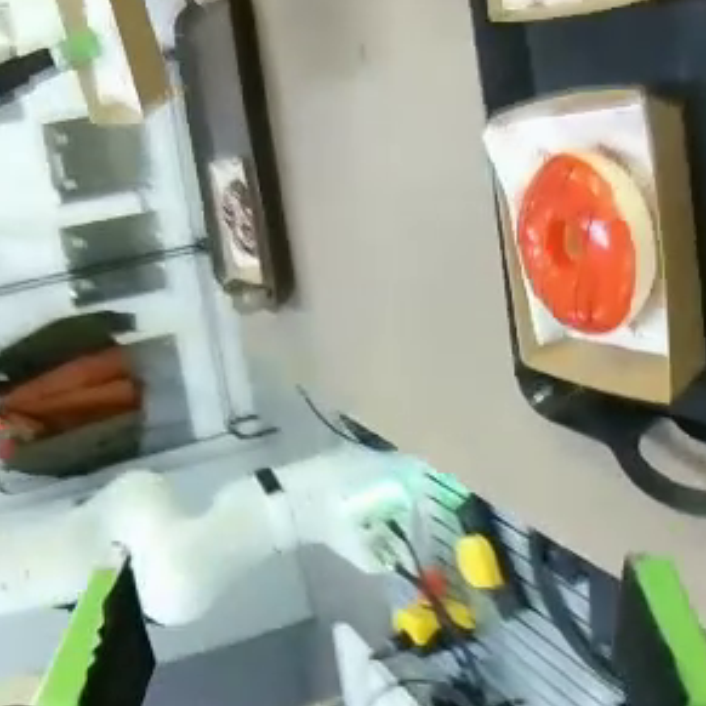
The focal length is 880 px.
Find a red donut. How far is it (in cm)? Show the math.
Location: (583, 226)
Opposite edges: (585, 151), (585, 333)
Apparent size = 333 - 151 = 182 px
Actual size ≈ 9.2 cm
Depth = focal length * actual size / apparent size = 880 * 9.2 / 182 = 44.5 cm
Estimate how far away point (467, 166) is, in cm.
59.0
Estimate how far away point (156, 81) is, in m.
0.626
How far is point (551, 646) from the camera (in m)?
0.918
